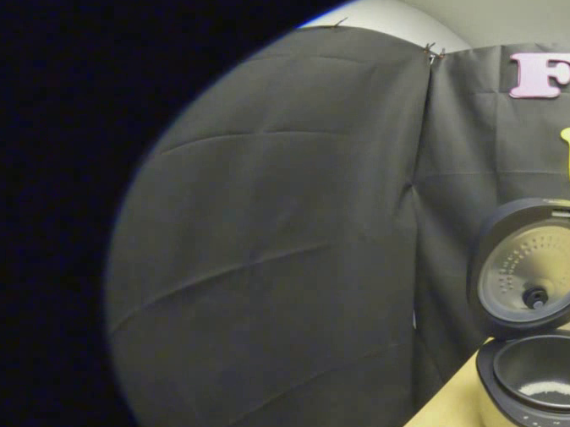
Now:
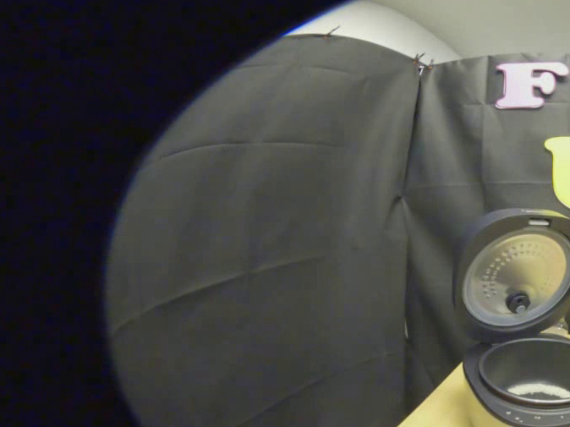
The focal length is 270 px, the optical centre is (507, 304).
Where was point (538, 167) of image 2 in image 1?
[554, 157]
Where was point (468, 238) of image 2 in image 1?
[484, 229]
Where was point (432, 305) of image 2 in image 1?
[442, 297]
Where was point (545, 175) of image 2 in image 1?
[562, 165]
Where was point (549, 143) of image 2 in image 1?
[565, 133]
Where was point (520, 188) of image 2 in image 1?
[536, 178]
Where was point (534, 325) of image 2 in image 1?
[551, 322]
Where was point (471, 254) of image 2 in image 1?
[489, 245]
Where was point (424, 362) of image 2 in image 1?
[433, 357]
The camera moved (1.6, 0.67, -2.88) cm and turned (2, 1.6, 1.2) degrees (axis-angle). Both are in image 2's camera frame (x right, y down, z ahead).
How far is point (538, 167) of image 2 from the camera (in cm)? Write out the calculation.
In image 1: (554, 157)
Lens distortion: too large to triangulate
Depth ~ 83.7 cm
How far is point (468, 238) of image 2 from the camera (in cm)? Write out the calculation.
In image 1: (484, 229)
Lens distortion: too large to triangulate
Depth ~ 39.8 cm
